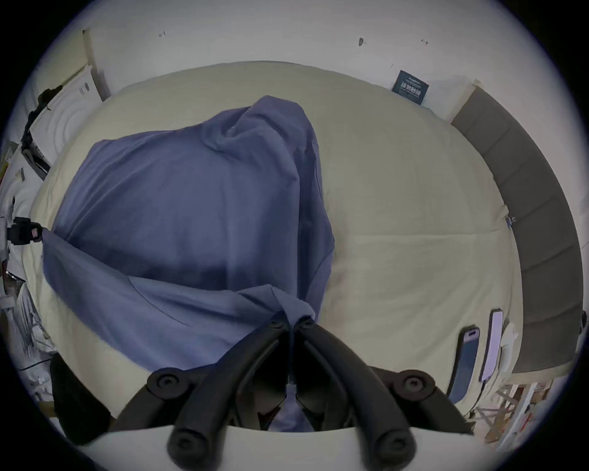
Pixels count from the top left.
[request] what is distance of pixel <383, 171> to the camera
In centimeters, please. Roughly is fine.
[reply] That's 26 cm.
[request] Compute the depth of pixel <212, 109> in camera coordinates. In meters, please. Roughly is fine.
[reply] Depth: 0.28 m.
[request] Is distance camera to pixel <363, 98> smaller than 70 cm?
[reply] Yes
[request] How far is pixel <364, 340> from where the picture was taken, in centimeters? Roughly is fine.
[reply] Somewhere near 16 cm.
